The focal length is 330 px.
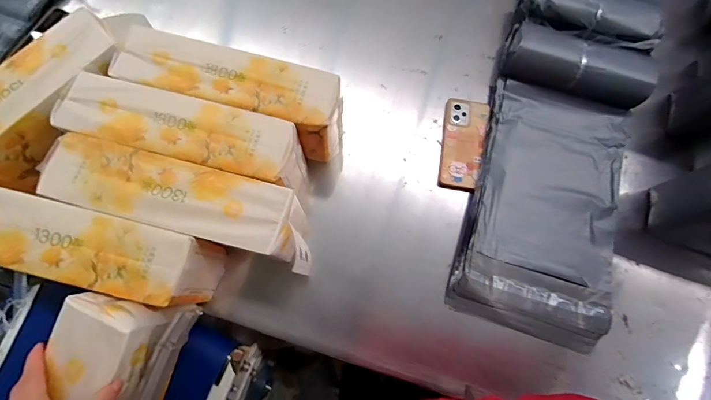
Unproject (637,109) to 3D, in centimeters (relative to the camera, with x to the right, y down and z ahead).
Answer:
(54.4, -17.4, 64.1)

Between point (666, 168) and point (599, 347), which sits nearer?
point (599, 347)

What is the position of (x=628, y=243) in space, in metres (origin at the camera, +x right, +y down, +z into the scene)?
(0.519, 0.083, 0.632)

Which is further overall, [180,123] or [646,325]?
[646,325]

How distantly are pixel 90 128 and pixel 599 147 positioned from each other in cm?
80.3

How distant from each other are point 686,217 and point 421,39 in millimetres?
536

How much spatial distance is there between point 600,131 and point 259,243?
0.627m

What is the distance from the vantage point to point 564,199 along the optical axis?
575 mm

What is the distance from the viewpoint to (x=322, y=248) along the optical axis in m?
0.545

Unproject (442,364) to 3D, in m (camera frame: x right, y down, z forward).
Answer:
(0.131, 0.246, 0.499)

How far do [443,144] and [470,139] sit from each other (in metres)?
0.047

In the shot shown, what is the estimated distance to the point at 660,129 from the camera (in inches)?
25.13

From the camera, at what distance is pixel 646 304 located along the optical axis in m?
0.534

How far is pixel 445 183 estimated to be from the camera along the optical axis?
0.565 meters

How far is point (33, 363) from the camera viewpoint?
1.159ft

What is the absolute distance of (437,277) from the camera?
1.765 feet

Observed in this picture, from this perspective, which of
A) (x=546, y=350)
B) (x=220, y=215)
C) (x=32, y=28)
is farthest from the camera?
(x=32, y=28)

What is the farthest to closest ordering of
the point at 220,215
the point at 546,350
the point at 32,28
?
the point at 32,28 → the point at 546,350 → the point at 220,215

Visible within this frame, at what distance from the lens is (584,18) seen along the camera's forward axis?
0.594 m

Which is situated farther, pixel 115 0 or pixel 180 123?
pixel 115 0

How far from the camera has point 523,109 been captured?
23.60 inches

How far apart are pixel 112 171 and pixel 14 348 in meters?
0.331

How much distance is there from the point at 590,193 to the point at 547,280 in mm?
177
